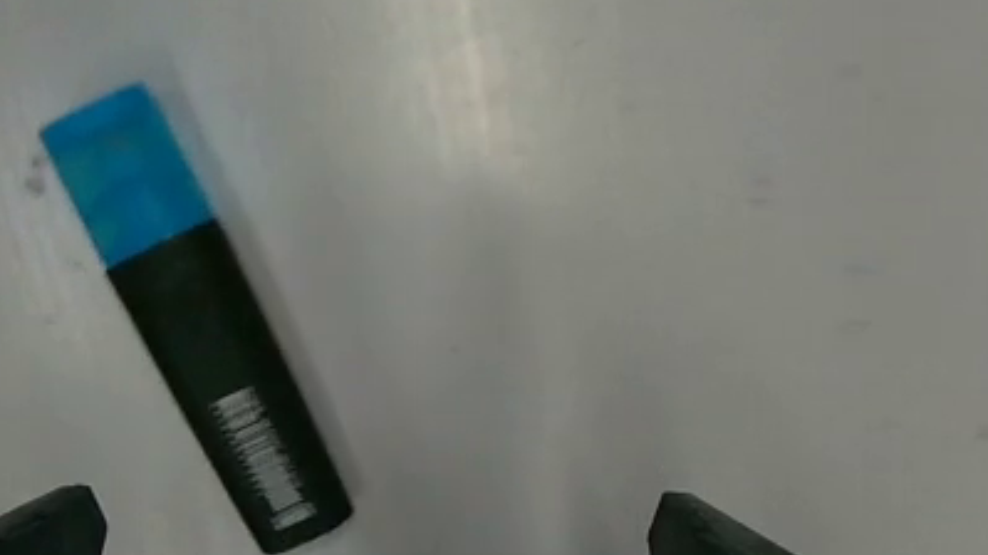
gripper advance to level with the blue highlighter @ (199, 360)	0.058 metres
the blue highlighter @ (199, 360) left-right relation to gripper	left
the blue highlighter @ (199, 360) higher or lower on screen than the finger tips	higher
